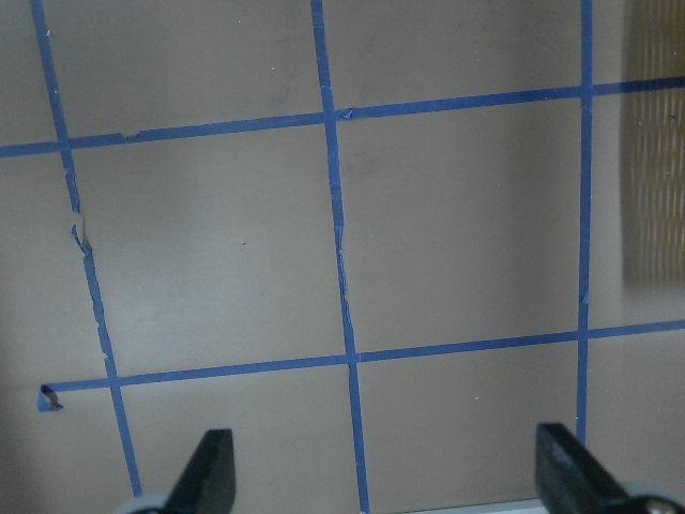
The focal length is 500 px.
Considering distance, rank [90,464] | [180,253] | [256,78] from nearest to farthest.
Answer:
[256,78] < [180,253] < [90,464]

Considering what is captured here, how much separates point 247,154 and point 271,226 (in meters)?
0.07

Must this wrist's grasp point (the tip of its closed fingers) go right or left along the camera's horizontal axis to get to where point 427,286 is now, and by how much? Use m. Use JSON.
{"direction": "right", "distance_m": 0.069}

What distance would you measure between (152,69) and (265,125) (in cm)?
10.8

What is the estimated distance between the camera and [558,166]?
0.46 meters

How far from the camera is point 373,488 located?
0.54 metres

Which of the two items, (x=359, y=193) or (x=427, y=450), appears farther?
(x=427, y=450)

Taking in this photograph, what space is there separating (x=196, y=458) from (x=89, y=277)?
15.91 inches

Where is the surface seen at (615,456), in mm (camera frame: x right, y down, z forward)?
(296, 215, 539)

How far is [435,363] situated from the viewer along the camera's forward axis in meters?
0.51

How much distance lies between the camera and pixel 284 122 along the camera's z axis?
44.7 centimetres

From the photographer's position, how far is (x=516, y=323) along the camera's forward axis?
1.634ft

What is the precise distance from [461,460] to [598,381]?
0.17 m

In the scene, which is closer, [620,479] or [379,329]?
[379,329]

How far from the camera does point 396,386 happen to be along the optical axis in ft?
1.68

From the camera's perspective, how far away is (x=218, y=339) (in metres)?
0.49

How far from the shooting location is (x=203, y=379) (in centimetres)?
50.1

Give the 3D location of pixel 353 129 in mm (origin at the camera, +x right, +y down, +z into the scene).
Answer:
(9, -117, 450)

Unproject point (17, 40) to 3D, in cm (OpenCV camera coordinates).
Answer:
(-28.1, -18.9, 42.5)

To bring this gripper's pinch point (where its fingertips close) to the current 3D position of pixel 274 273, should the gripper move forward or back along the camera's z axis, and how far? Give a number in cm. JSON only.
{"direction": "forward", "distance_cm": 31.8}

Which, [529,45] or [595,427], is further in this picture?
[595,427]

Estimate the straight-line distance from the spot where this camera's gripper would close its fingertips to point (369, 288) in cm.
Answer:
32.7

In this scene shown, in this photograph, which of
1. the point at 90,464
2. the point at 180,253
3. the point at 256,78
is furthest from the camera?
the point at 90,464

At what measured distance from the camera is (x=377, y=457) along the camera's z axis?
53.0 centimetres

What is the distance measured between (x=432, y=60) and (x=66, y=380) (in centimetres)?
46.6

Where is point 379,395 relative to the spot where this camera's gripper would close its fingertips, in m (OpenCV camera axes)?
(0.024, 0.083, 0.352)

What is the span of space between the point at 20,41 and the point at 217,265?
0.836 feet
